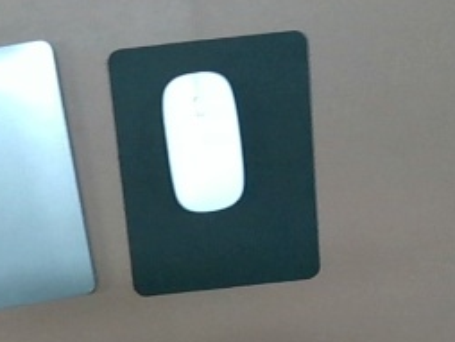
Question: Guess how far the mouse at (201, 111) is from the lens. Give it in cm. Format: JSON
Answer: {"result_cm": 57.1}

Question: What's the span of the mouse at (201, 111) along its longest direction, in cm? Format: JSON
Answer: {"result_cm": 11.6}

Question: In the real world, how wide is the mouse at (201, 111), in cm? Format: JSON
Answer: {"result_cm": 5.9}

